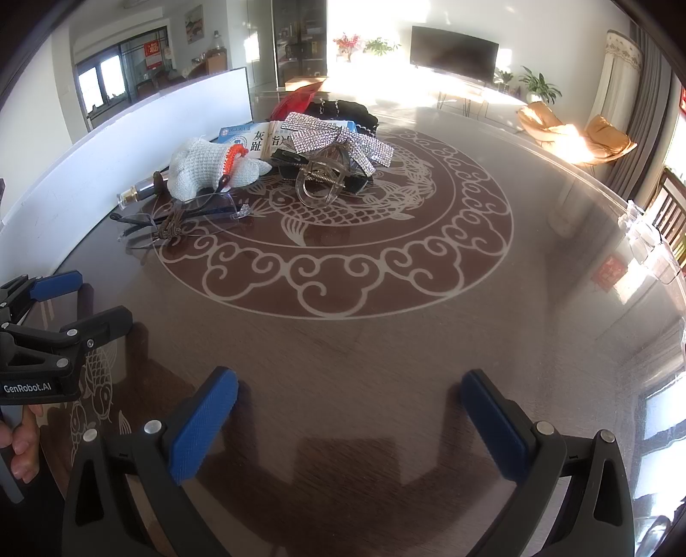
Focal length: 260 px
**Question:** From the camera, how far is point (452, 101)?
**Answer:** 185.5 cm

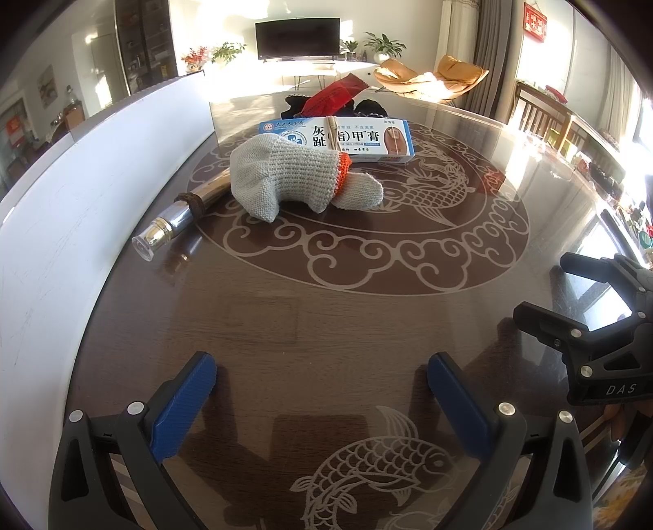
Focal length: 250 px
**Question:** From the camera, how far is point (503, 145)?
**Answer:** 31.0 cm

